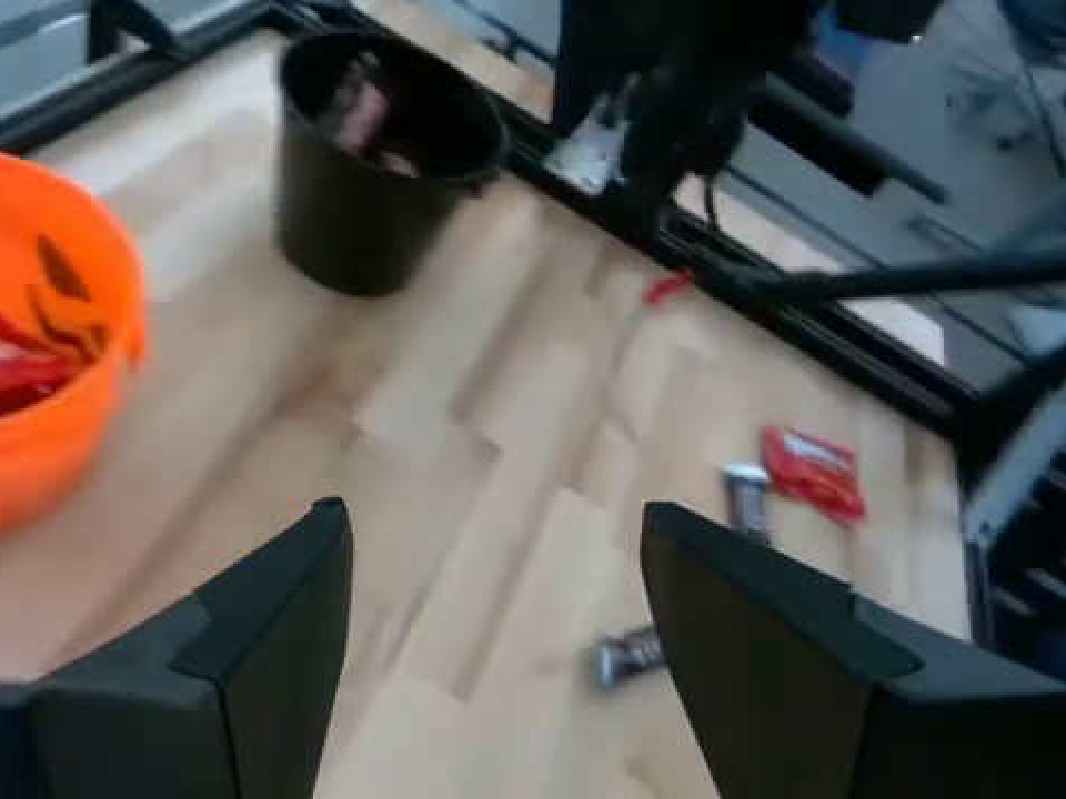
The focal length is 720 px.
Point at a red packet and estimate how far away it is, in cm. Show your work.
Location: (811, 467)
Opposite edges: (761, 445), (861, 495)
Size in pixels = √((861 - 761)² + (495 - 445)²) = 112 px
Physical size ≈ 8.5 cm
Distance from the camera = focal length × physical size / size in pixels = 720 × 8.5 / 112 = 54.6 cm
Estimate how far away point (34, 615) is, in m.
0.32
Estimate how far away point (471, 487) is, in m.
0.43
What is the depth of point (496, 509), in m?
0.43
